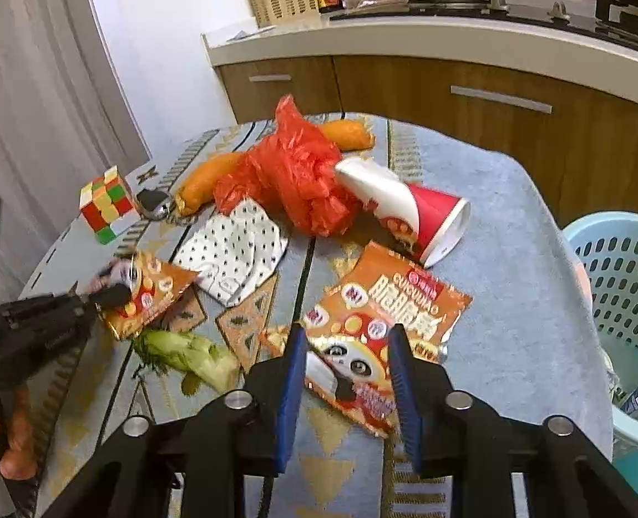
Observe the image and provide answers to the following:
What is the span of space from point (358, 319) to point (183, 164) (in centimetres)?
33.5

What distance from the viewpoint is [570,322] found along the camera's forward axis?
163 mm

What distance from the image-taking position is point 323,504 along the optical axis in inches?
5.27

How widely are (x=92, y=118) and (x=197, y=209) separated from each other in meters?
0.865

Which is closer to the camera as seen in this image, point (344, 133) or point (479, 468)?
point (479, 468)

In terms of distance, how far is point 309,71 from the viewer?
1.860 feet

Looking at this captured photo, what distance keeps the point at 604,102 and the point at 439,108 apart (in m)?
0.244

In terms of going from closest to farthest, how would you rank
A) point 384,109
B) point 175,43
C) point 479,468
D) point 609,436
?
1. point 479,468
2. point 609,436
3. point 384,109
4. point 175,43

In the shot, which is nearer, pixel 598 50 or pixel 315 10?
pixel 598 50

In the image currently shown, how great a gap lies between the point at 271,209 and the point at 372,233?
0.083 metres

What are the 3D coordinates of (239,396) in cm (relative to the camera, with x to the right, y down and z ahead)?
(-2.1, 3.5, 8.2)

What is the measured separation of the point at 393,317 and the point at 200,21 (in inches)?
33.25

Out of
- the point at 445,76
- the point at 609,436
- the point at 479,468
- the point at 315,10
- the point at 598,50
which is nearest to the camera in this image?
the point at 479,468

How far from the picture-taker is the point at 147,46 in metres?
0.600

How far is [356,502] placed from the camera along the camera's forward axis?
0.132m

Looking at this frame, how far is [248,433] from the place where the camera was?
0.073 metres

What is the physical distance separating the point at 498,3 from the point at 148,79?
72.2 centimetres

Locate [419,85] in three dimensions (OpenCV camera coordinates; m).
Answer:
(0.143, -0.256, 0.438)

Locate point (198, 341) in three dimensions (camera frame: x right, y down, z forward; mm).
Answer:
(-74, 50, 195)

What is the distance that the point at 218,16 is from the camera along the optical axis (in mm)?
680

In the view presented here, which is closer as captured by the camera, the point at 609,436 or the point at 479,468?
the point at 479,468

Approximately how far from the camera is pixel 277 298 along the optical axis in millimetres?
231

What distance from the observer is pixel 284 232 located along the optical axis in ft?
0.908
